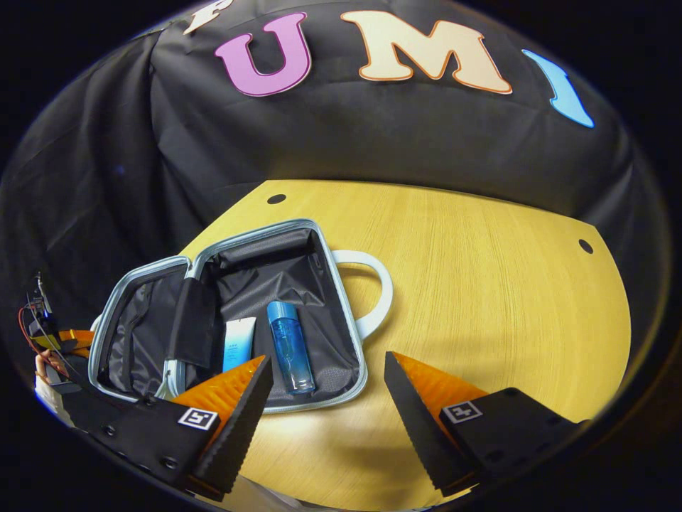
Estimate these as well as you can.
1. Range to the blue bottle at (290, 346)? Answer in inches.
9.7 inches
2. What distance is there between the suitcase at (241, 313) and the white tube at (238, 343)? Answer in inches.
2.5 inches
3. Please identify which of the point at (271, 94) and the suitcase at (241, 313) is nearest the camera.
the suitcase at (241, 313)
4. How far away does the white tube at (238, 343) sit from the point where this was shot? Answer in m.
0.266 metres
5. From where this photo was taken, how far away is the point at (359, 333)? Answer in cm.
23.2 centimetres
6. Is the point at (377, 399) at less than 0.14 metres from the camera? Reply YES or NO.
NO
